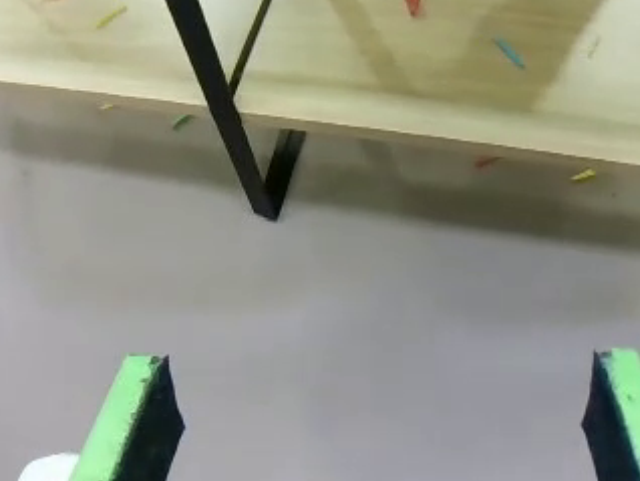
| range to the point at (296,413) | 0.572 meters |
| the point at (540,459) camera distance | 0.528 meters |
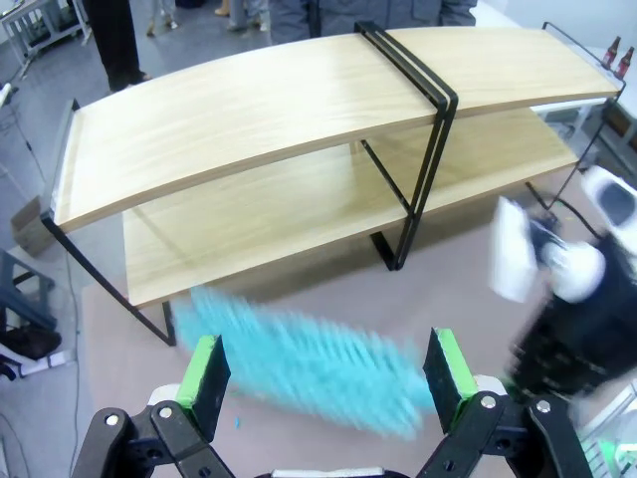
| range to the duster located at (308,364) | 0.320 meters |
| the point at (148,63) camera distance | 2.241 meters |
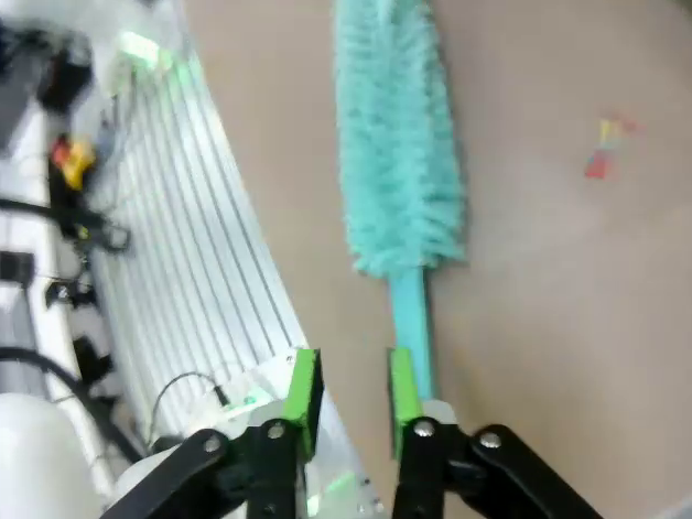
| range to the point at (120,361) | 0.660 meters |
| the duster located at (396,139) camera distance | 0.262 meters |
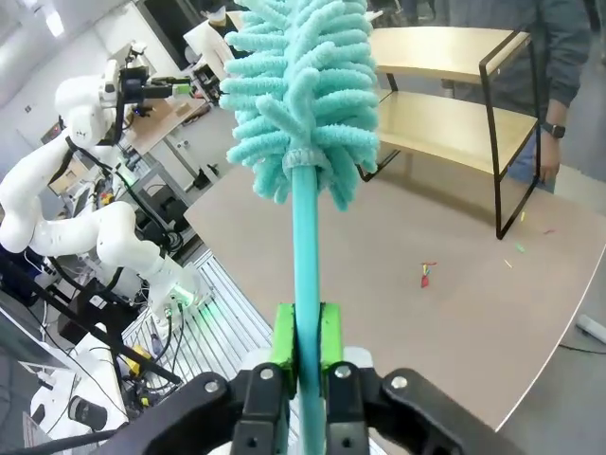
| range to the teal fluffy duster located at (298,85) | 0.122 meters |
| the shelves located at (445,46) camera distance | 0.481 meters |
